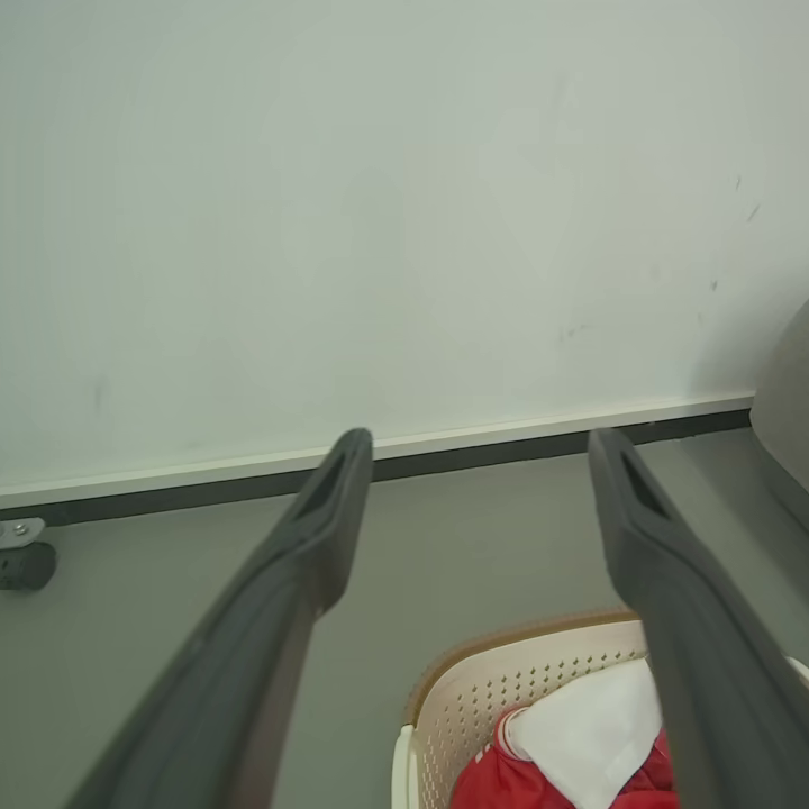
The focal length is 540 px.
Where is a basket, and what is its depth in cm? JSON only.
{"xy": [502, 670], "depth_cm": 44.3}
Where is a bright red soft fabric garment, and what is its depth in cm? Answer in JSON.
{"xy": [502, 782], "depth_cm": 43.4}
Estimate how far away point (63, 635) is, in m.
0.555
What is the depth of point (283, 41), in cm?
46.3
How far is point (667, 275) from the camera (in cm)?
68.4
